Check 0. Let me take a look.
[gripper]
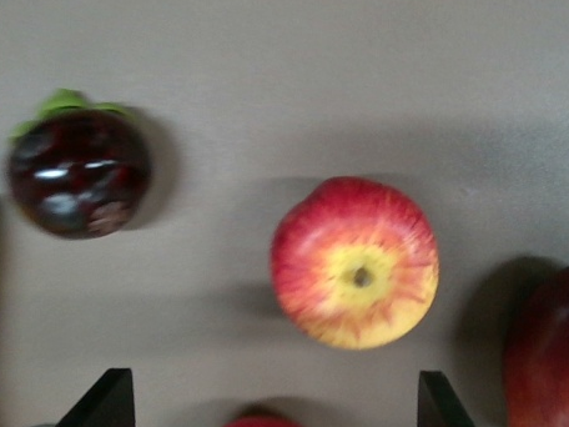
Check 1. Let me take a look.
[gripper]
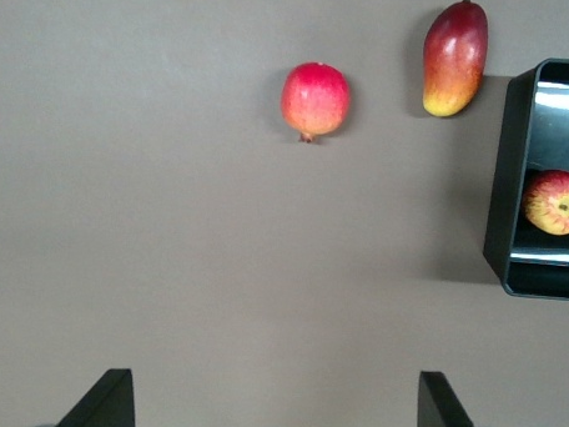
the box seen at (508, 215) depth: 19.8 inches.
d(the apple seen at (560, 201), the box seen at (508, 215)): 2.4 inches.
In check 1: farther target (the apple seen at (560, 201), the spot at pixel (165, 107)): The spot at pixel (165, 107).
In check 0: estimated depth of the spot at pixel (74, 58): 9.6 inches.
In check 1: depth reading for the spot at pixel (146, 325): 25.9 inches.
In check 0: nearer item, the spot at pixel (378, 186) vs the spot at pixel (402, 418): The spot at pixel (378, 186).
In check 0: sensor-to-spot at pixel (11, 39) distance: 9.6 inches.
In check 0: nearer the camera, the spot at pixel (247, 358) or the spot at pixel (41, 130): The spot at pixel (41, 130).
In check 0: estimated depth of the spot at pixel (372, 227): 7.3 inches.
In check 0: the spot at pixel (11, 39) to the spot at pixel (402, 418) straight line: 11.1 inches.
